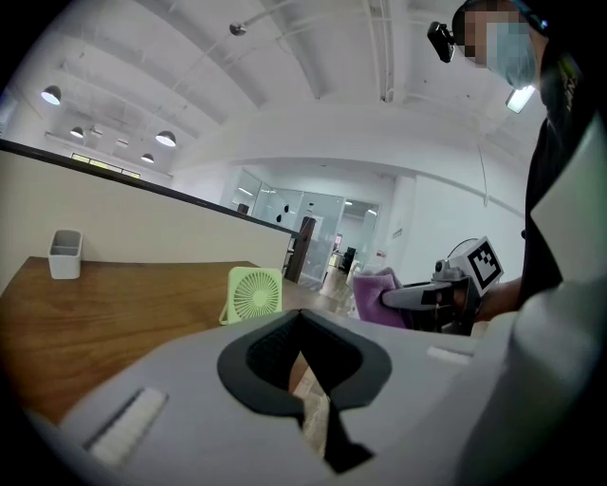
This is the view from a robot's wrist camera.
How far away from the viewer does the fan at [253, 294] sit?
27.5 cm
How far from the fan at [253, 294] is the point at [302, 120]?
299.4 cm
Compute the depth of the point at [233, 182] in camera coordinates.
322.4 cm
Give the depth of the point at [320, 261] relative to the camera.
383.6 cm
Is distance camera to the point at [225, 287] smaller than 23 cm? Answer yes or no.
no
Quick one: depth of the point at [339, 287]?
371.6 cm
